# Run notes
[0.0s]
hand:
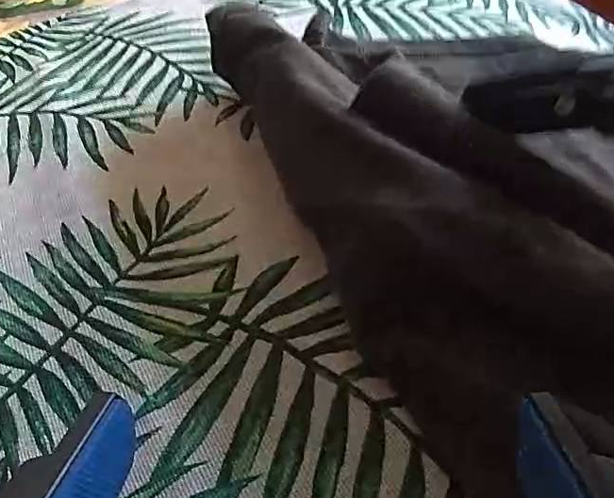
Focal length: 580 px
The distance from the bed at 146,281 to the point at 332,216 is fifty-seven millimetres.
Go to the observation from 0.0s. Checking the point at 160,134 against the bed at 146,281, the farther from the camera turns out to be the point at 160,134.
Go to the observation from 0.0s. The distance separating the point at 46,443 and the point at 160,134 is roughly one hundred twenty-five millimetres.
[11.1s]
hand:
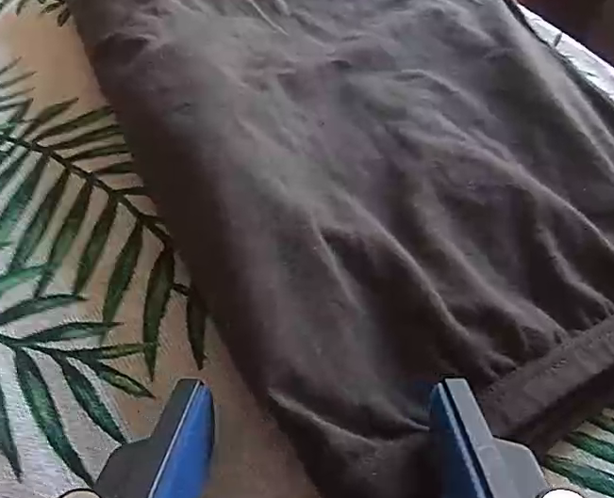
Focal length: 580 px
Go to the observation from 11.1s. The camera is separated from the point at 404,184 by one hundred seventy millimetres.
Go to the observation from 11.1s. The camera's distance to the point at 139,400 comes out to one hundred twenty-seven millimetres.
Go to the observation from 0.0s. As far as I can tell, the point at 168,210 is one hundred eighty-six millimetres from the camera.
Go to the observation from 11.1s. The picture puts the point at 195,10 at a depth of two hundred ten millimetres.
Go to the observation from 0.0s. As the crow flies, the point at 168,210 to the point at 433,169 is eighty-five millimetres.
